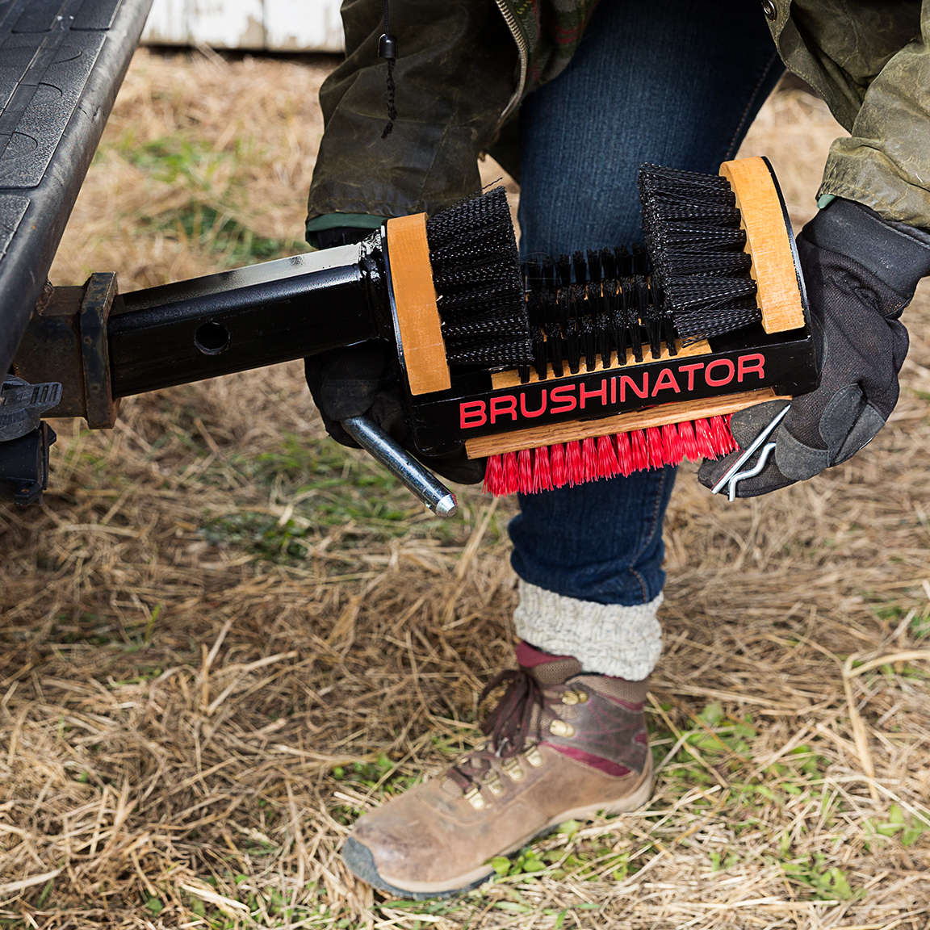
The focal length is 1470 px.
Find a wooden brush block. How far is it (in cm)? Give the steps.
Location: (616, 424)
Edges: (465, 449), (789, 399)
Apparent size = √((789 - 465)² + (449 - 399)²) = 328 px
Physical size ≈ 21.2 cm
Depth = focal length · physical size / apparent size = 1470 · 21.2 / 328 = 95.0 cm
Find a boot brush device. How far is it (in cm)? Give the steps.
Location: (488, 331)
Edges: (19, 353), (806, 320)
Apparent size = √((806 - 19)² + (353 - 320)²) = 788 px
Physical size ≈ 49.6 cm
Depth = focal length · physical size / apparent size = 1470 · 49.6 / 788 = 92.5 cm
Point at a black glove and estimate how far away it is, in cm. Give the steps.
Location: (371, 393)
Edges: (319, 233), (458, 483)
Apparent size = √((458 - 319)² + (483 - 233)²) = 286 px
Physical size ≈ 18.7 cm
Depth = focal length · physical size / apparent size = 1470 · 18.7 / 286 = 96.1 cm
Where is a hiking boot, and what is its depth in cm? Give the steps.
Location: (513, 781)
Edges: (365, 881), (647, 683)
Apparent size = √((647 - 365)² + (881 - 683)²) = 345 px
Physical size ≈ 27.9 cm
Depth = focal length · physical size / apparent size = 1470 · 27.9 / 345 = 118.9 cm
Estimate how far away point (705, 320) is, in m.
0.92
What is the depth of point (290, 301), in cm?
93.0
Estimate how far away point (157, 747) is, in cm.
122.9
